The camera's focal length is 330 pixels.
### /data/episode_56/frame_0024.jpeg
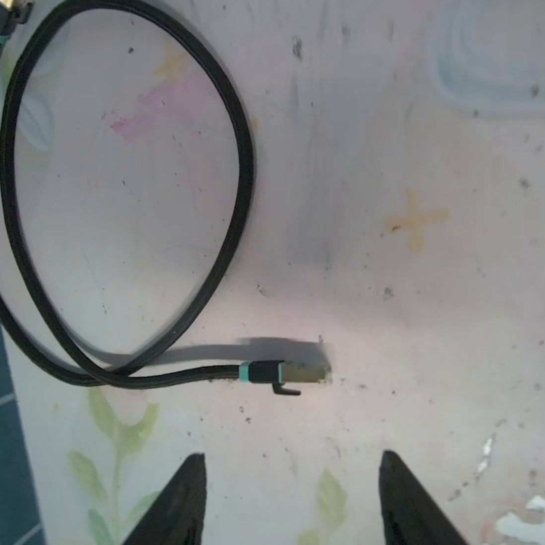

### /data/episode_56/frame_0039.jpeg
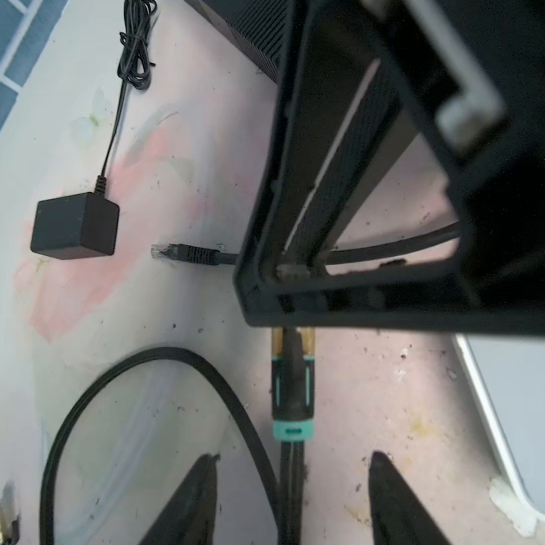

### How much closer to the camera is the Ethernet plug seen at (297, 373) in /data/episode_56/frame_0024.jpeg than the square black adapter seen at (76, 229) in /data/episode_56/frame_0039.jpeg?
0.056 m.

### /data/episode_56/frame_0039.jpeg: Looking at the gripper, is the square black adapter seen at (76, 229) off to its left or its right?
Left.

